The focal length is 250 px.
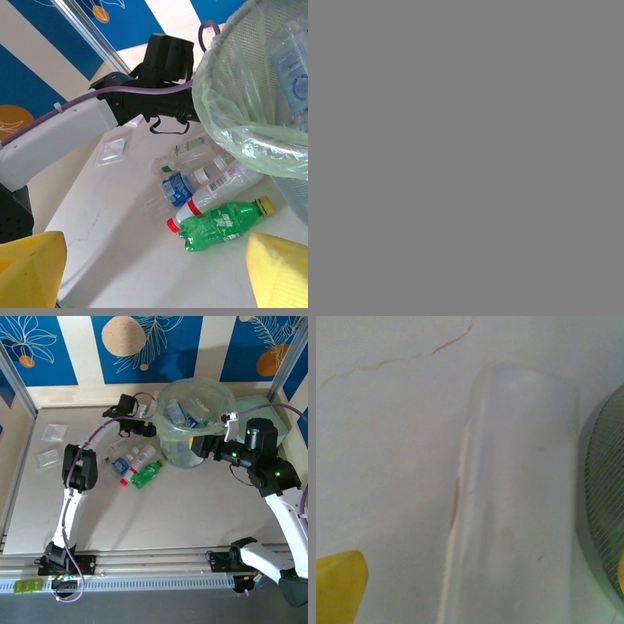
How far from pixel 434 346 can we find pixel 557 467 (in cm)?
12.0

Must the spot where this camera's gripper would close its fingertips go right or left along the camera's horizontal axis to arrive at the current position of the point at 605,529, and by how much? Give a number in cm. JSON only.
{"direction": "right", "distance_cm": 7.0}

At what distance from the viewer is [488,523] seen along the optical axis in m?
0.159

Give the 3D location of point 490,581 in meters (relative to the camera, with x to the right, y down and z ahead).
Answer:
(0.013, 0.068, 0.152)

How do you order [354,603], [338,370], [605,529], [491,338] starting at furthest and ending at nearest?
[491,338]
[338,370]
[605,529]
[354,603]

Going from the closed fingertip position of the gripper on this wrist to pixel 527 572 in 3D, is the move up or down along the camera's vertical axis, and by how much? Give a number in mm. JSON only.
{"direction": "down", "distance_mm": 30}

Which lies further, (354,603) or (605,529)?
(605,529)

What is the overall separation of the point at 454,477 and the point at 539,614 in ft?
0.331

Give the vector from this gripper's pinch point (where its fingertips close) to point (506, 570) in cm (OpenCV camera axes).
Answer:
(1.5, 2.8, 6.2)

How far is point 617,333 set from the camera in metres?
0.208

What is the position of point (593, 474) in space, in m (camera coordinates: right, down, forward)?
(0.082, 0.003, 0.161)

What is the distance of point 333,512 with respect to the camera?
0.146m

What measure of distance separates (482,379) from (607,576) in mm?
151

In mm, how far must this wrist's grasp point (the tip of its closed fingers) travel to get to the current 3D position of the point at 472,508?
67

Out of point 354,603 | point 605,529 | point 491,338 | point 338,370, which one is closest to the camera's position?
point 354,603

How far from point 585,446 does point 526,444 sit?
46mm

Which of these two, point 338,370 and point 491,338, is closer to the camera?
point 338,370

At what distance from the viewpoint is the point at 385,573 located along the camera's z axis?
0.473 ft

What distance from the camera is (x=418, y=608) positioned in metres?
0.143

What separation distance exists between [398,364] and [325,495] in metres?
0.093

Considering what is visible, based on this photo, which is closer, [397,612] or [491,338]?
[397,612]

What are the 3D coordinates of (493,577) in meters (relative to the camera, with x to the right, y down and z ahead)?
(0.014, 0.066, 0.153)

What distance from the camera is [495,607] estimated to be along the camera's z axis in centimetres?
15.0

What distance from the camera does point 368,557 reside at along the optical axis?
0.144 m

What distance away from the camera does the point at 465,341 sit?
181 mm

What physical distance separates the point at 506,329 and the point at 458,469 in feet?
0.379

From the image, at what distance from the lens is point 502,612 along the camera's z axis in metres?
0.150
